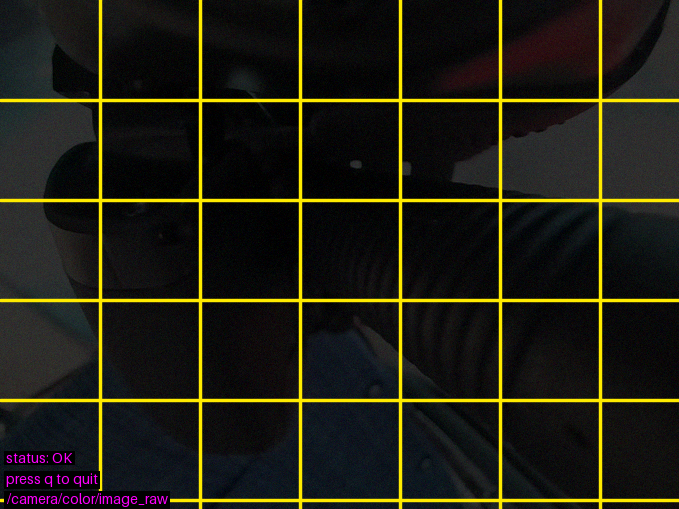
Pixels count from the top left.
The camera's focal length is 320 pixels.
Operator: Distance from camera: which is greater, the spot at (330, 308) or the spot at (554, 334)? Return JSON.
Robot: {"estimate": "spot at (330, 308)"}
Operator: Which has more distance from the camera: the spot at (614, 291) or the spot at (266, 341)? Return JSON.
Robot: {"estimate": "spot at (266, 341)"}
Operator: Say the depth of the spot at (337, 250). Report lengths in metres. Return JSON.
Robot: {"estimate_m": 0.068}
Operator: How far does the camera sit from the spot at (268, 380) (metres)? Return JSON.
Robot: {"estimate_m": 0.078}
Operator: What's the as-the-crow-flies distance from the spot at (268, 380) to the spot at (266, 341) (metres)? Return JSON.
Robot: {"estimate_m": 0.010}
